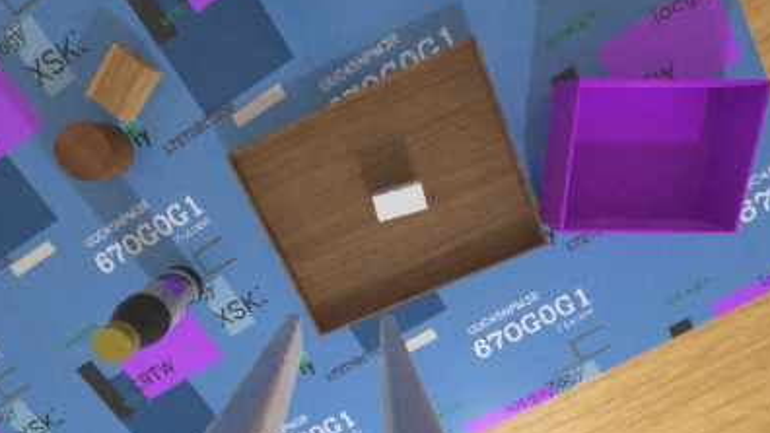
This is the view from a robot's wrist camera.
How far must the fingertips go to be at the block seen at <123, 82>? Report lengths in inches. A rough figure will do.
~14 in

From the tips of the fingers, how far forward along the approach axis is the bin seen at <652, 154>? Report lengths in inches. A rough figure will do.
~12 in

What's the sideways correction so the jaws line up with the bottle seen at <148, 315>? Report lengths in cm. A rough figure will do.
left: 17 cm

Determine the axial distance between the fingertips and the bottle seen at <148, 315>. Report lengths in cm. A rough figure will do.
~20 cm

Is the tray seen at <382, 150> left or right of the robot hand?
right

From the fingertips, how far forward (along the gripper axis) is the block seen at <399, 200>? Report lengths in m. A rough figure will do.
~0.27 m

